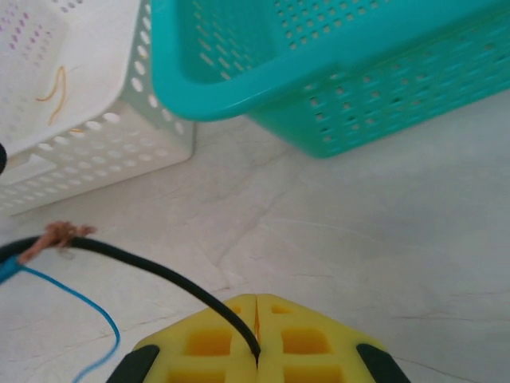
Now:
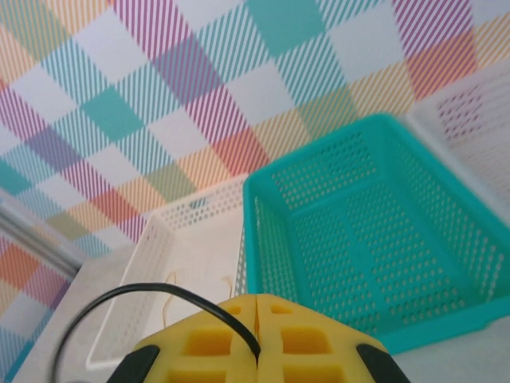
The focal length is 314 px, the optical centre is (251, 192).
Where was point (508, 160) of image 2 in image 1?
out of view
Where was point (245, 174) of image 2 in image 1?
out of view
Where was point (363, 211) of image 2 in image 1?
out of view
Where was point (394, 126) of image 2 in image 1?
out of view
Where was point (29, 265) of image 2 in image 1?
out of view
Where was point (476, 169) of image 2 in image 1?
out of view
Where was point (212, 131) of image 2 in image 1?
out of view
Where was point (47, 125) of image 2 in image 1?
out of view
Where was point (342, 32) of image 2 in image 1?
out of view
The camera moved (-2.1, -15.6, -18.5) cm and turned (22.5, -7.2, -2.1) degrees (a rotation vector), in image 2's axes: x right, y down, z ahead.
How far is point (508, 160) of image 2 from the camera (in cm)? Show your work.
Same point in image 1: out of view, so can't triangulate
Estimated depth ≈ 43.5 cm
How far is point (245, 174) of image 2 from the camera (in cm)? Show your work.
Same point in image 1: out of view, so can't triangulate
Estimated depth ≈ 61.9 cm
